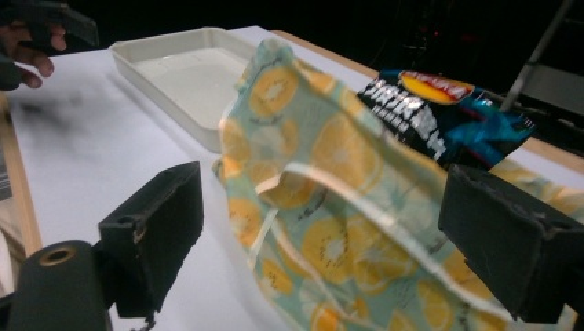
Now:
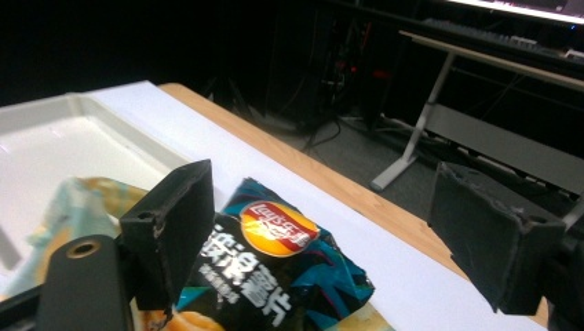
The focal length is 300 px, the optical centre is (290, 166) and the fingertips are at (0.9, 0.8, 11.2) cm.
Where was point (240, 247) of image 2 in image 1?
[405, 93]
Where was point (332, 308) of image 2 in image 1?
[480, 160]
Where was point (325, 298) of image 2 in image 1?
[472, 154]
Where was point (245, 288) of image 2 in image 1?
[414, 121]
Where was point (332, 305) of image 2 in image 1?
[480, 158]
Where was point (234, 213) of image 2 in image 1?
[394, 73]
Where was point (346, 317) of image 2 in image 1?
[497, 164]
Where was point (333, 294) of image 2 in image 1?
[482, 148]
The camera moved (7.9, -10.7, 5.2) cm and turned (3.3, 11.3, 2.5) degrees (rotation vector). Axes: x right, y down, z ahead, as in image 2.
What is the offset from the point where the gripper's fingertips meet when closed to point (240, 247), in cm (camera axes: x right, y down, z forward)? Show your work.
Same point in image 1: (405, 93)
Lens distortion: small
With the camera's turn undone = (405, 93) rotated by (-3.3, -11.3, -2.5) degrees = (338, 111)
Parallax in y = 111 - 247 = -136 px
Pixels from centre = 111 - 166 = -55 px
Depth = (focal length * move down - pixels from centre * move ahead) / parallax = (300 * (-10.7) - (-55) * 5.2) / (-136) = (-3210 - (-286)) / (-136) = -2924 / (-136) = 21.5 cm
Right of the camera = (x - centre x) * depth / focal length = (240 - 290) * 21.5 / 300 = -3.6 cm
Down from the camera = (y - centre y) * depth / focal length = (247 - 166) * 21.5 / 300 = 5.8 cm
From the fingertips = (right, down, depth) - fingertips = (-3.6, 5.8, 21.5) - (0.9, 0.8, 11.2) = (-4.5, 5.0, 10.3) cm
If I closed now, would that point be between the fingertips? no
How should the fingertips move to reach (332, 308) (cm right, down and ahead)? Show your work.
Same point in image 1: (480, 160)
Lens distortion: small
With the camera's turn undone = (480, 160) rotated by (-3.3, -11.3, -2.5) degrees = (405, 171)
Parallax in y = 171 - 308 = -137 px
Pixels from centre = 171 - 166 = 5 px
Depth = (focal length * move down - pixels from centre * move ahead) / parallax = (300 * (-10.7) - 5 * 5.2) / (-137) = (-3210 - 26) / (-137) = -3236 / (-137) = 23.6 cm
Right of the camera = (x - centre x) * depth / focal length = (332 - 290) * 23.6 / 300 = 3.3 cm
Down from the camera = (y - centre y) * depth / focal length = (308 - 166) * 23.6 / 300 = 11.2 cm
From the fingertips = (right, down, depth) - fingertips = (3.3, 11.2, 23.6) - (0.9, 0.8, 11.2) = (2.4, 10.4, 12.4) cm
If I closed now, would that point be between the fingertips? no
